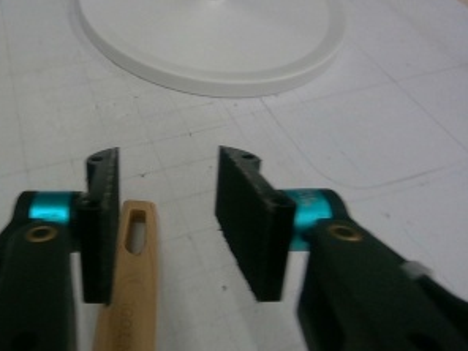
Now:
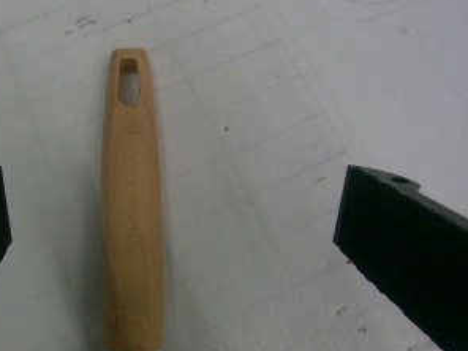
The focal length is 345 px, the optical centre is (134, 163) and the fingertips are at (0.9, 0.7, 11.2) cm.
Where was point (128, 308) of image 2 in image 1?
out of view
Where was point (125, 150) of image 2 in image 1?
[125, 299]
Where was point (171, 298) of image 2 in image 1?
out of view
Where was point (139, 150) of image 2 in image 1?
[139, 301]
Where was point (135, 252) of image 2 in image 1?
out of view
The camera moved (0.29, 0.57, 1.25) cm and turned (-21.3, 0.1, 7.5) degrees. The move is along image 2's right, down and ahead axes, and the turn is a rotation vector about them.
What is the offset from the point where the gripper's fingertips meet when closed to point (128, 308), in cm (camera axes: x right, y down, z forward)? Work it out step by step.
In image 1: out of view, so can't triangulate
Estimated depth: about 11.9 cm
Right of the camera = (x - centre x) * depth / focal length = (128 - 134) * 11.9 / 345 = -0.2 cm
Down from the camera = (y - centre y) * depth / focal length = (308 - 163) * 11.9 / 345 = 5.0 cm
From the fingertips = (right, down, depth) - fingertips = (-0.2, 5.0, 11.9) - (0.9, 0.7, 11.2) = (-1.1, 4.3, 0.7) cm
Between the fingers? no
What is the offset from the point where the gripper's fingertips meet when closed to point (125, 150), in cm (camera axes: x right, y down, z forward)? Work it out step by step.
In image 1: (125, 299)
Lens distortion: small
With the camera's turn undone = (125, 299) rotated by (21.3, -0.1, -7.5) degrees = (134, 165)
Disparity in y = 165 - 150 = 15 px
Pixels from centre = 165 - 163 = 2 px
Depth = (focal length * move down - pixels from centre * move ahead) / disparity = (345 * 0.57 - 2 * 1.25) / 15 = (196.65 - 2.5) / 15 = 194.15 / 15 = 12.9 cm
Right of the camera = (x - centre x) * depth / focal length = (125 - 134) * 12.9 / 345 = -0.3 cm
Down from the camera = (y - centre y) * depth / focal length = (150 - 163) * 12.9 / 345 = -0.5 cm
From the fingertips = (right, down, depth) - fingertips = (-0.3, -0.5, 12.9) - (0.9, 0.7, 11.2) = (-1.2, -1.2, 1.7) cm
Between the fingers? no
